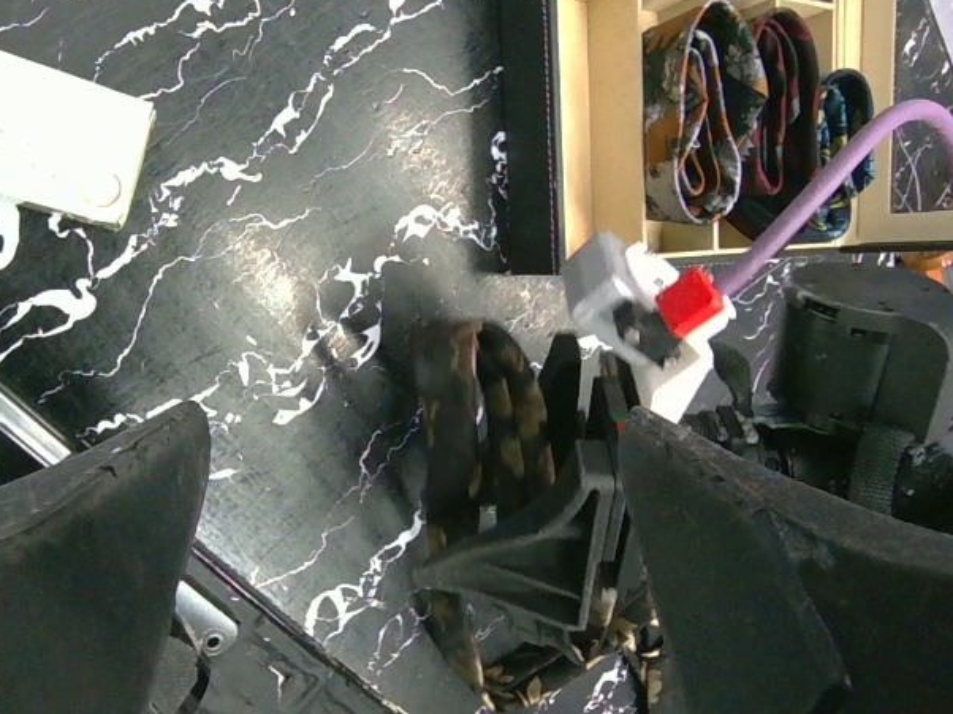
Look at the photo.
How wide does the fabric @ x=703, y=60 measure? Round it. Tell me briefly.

Probably around 6 cm.

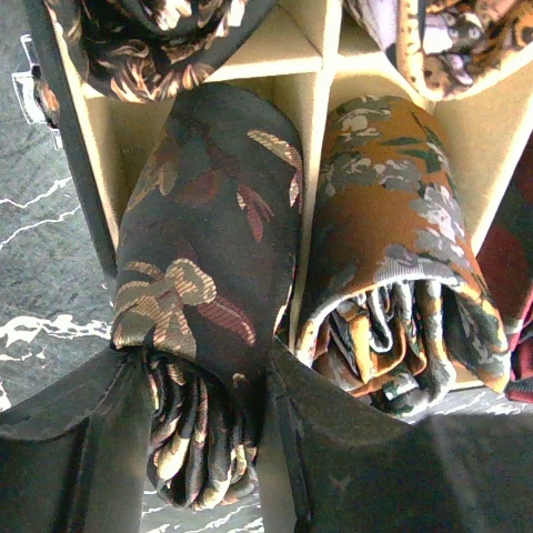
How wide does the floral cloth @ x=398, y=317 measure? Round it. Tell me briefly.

Probably around 4 cm.

